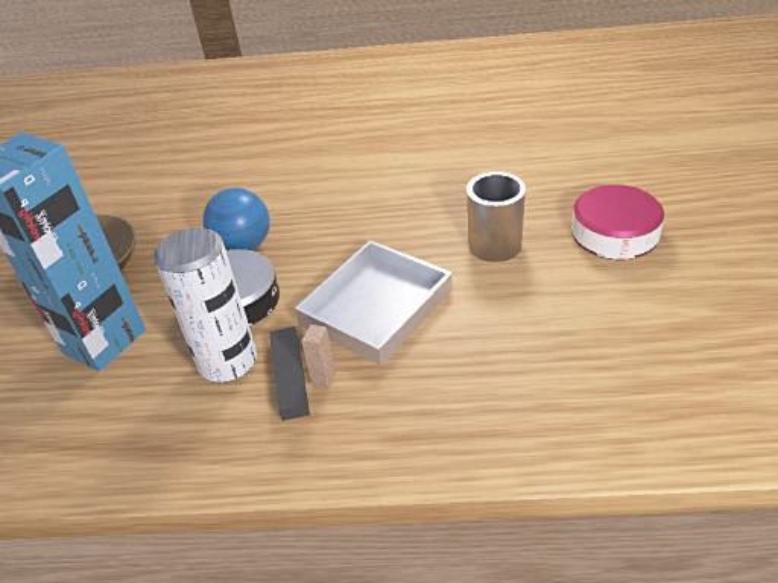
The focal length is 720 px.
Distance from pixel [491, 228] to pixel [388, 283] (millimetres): 111 mm
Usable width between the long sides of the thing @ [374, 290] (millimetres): 90 mm
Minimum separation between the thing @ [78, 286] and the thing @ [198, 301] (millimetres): 71 mm
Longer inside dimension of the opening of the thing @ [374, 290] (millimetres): 107 mm
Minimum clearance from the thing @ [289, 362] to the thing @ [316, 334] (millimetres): 6 mm
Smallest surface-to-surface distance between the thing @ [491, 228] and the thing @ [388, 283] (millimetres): 51 mm
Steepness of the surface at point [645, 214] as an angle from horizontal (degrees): 0 deg
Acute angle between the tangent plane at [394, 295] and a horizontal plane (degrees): 0 deg
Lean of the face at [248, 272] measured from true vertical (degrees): 90 deg
